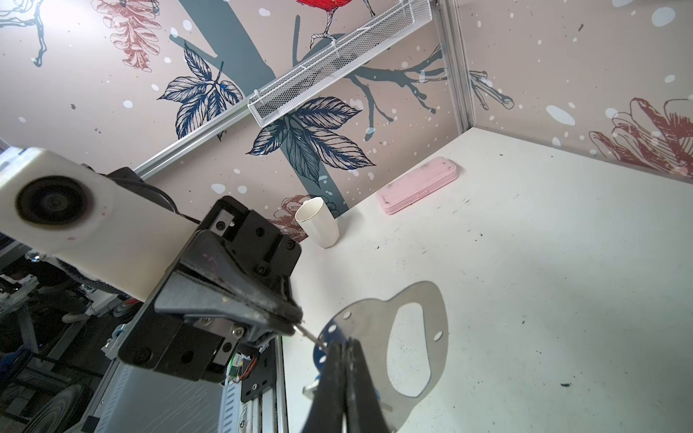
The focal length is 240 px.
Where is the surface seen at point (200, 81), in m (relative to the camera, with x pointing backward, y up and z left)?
(-0.564, 0.287, 0.334)

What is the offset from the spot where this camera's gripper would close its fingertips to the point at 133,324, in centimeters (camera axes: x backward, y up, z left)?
(-3.1, -0.3, 11.0)

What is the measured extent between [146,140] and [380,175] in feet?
2.08

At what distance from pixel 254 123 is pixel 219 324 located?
23.20 inches

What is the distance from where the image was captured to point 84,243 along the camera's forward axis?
113 mm

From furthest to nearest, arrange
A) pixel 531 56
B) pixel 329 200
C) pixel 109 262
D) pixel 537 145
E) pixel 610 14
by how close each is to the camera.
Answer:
pixel 329 200 > pixel 537 145 > pixel 531 56 > pixel 610 14 > pixel 109 262

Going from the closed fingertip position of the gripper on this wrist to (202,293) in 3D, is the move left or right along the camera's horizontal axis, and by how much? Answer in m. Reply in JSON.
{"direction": "left", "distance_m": 0.070}

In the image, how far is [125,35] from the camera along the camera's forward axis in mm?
496

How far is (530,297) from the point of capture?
35.7cm

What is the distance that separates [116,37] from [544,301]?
0.89 metres

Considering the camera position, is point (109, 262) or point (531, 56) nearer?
point (109, 262)

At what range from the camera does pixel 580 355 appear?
29.0 centimetres

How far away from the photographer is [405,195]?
616 mm

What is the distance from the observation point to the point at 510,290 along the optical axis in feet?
1.24

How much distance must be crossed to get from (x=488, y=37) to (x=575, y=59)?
20.2 centimetres

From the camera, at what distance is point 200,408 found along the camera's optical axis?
486 mm

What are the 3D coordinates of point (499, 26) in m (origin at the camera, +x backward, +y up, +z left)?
(-0.544, 0.392, -0.347)

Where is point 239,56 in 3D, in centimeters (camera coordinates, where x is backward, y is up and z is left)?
(-56.5, 34.1, 24.4)

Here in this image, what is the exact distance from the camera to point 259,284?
112 mm

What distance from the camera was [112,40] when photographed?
1.619 ft

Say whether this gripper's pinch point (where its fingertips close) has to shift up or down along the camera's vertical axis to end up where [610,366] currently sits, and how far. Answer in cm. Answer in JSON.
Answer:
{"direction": "down", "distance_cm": 11.0}

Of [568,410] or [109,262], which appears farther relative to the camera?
[568,410]

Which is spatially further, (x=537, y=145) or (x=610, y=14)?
(x=537, y=145)

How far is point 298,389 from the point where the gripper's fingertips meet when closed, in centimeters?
41.1

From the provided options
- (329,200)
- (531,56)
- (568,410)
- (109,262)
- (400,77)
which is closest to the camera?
(109,262)

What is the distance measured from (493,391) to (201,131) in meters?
0.70

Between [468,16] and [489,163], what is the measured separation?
0.34 meters
